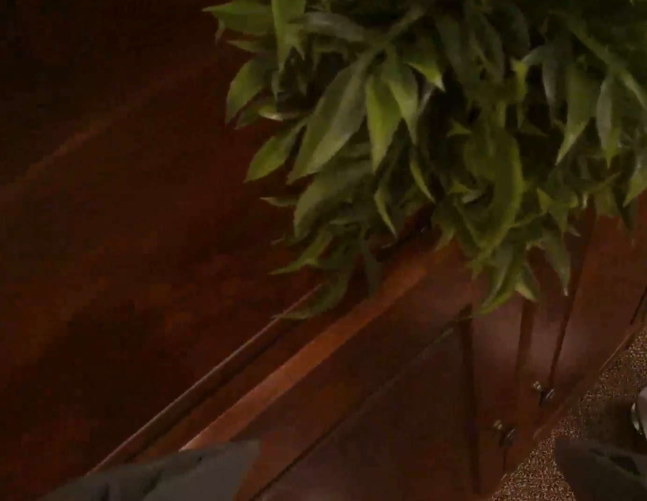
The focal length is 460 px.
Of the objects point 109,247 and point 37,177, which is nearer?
point 109,247

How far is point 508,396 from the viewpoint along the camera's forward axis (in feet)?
1.38

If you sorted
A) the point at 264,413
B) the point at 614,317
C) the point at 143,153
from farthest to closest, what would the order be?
the point at 614,317
the point at 143,153
the point at 264,413

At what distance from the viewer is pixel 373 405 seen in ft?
0.80

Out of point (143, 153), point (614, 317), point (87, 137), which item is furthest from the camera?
point (614, 317)

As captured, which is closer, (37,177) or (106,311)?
(106,311)

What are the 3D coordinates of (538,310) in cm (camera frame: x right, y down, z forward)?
(17.2, 4.5, 34.2)

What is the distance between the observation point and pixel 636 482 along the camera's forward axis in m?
0.07

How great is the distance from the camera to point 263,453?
0.20m

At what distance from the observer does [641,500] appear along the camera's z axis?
0.06 m

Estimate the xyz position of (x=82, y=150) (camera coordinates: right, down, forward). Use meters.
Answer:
(-0.183, -0.078, 0.361)

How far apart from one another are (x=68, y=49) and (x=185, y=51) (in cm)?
9.1

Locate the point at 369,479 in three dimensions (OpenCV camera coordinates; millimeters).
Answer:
(29, 161, 301)

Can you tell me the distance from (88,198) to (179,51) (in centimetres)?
15.6

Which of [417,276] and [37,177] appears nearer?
[417,276]

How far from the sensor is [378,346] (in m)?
0.22

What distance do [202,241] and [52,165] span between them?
7.72 inches

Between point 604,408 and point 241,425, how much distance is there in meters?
0.89

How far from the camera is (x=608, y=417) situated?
2.566ft

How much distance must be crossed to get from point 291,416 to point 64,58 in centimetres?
31.8

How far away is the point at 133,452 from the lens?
17.9cm

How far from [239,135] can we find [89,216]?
0.10 meters

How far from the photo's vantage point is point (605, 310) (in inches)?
20.29
